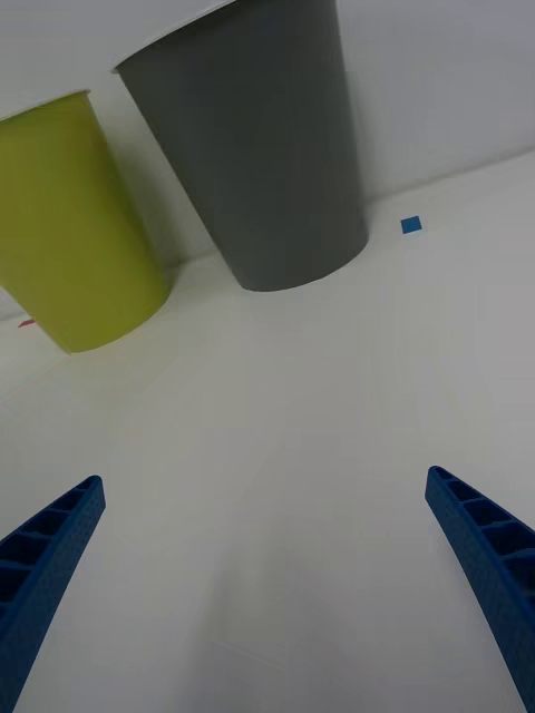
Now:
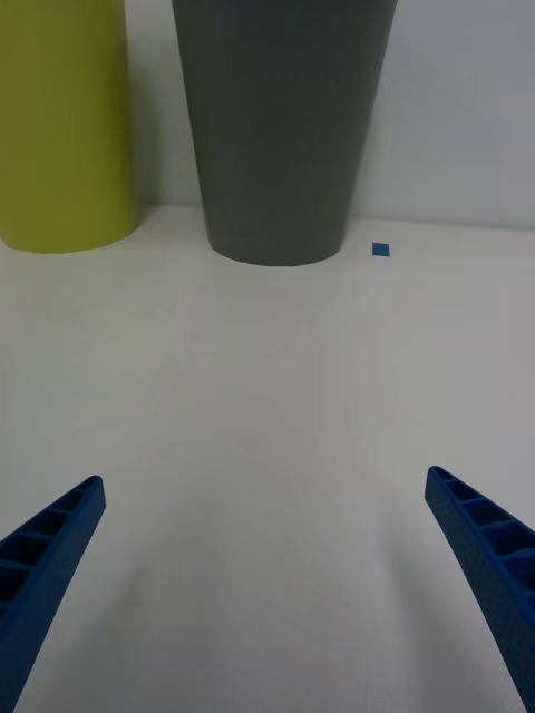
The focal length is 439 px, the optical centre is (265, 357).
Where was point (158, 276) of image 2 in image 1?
[196, 334]
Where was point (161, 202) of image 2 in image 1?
[187, 259]
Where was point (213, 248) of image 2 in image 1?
[243, 288]
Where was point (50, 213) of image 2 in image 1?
[88, 310]
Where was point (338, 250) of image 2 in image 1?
[366, 242]
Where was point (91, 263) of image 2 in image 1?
[136, 342]
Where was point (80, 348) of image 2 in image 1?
[137, 431]
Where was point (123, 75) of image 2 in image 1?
[108, 164]
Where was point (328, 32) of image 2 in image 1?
[266, 42]
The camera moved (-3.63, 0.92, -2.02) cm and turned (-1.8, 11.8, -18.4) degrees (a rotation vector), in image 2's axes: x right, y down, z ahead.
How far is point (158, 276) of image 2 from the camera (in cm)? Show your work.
Same point in image 1: (196, 334)
Lens distortion: small
With the camera's turn undone = (196, 334) rotated by (1.8, -11.8, 18.4) degrees = (114, 282)
Disparity in x = 114 - 158 = -44 px
Pixels from centre = 114 - 265 = -151 px
Depth = (focal length * move right - pixels from centre * move ahead) / disparity = (439 * (-3.63) - (-151) * (-2.02)) / (-44) = (-1593.57 - 305.02) / (-44) = -1898.59 / (-44) = 43.1 cm
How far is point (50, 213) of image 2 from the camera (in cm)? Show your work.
Same point in image 1: (88, 310)
Lens distortion: small
With the camera's turn undone = (88, 310) rotated by (1.8, -11.8, 18.4) degrees = (2, 215)
Disparity in x = 2 - 50 = -48 px
Pixels from centre = 2 - 265 = -263 px
Depth = (focal length * move right - pixels from centre * move ahead) / disparity = (439 * (-3.63) - (-263) * (-2.02)) / (-48) = (-1593.57 - 531.26) / (-48) = -2124.83 / (-48) = 44.3 cm
